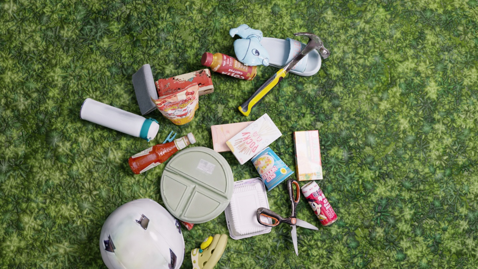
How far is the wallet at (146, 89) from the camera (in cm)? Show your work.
Edges: (139, 68), (151, 111)
Physical size across the line of sight ≈ 13.4 cm
Apparent size = √((151 - 139)² + (111 - 68)²) = 45 px
Focal length ≈ 340 px
Distance from the camera = focal length · physical size / apparent size = 340 · 13.4 / 45 = 101.2 cm
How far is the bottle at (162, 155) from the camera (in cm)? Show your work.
Edges: (130, 167), (193, 136)
Physical size across the line of sight ≈ 21.2 cm
Apparent size = √((193 - 130)² + (167 - 136)²) = 70 px
Distance from the camera = focal length · physical size / apparent size = 340 · 21.2 / 70 = 103.0 cm
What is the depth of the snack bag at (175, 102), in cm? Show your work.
Edges: (152, 101), (198, 85)
Physical size across the line of sight ≈ 14.0 cm
Apparent size = √((198 - 152)² + (101 - 85)²) = 49 px
Distance from the camera = focal length · physical size / apparent size = 340 · 14.0 / 49 = 97.1 cm
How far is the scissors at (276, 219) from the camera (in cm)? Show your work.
Edges: (256, 213), (298, 249)
Physical size across the line of sight ≈ 16.6 cm
Apparent size = √((298 - 256)² + (249 - 213)²) = 55 px
Distance from the camera = focal length · physical size / apparent size = 340 · 16.6 / 55 = 102.6 cm
